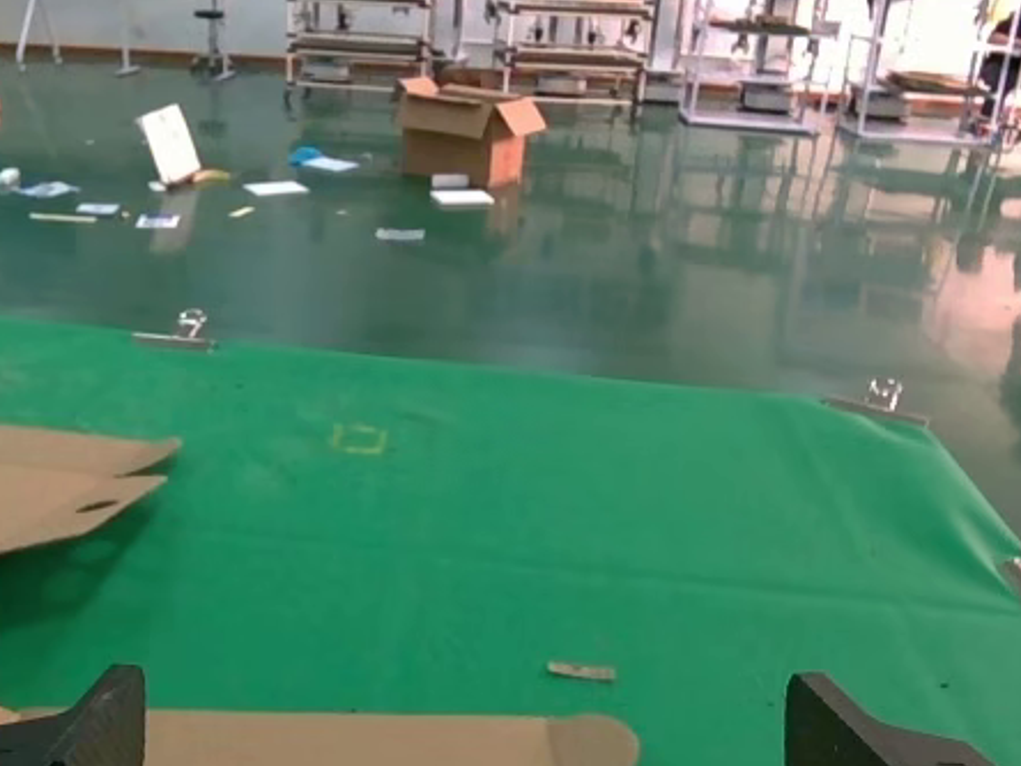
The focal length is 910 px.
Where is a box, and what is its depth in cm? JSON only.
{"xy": [465, 129], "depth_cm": 421.1}
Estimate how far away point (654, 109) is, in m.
5.886
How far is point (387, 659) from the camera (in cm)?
45.3
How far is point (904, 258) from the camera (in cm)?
366.2
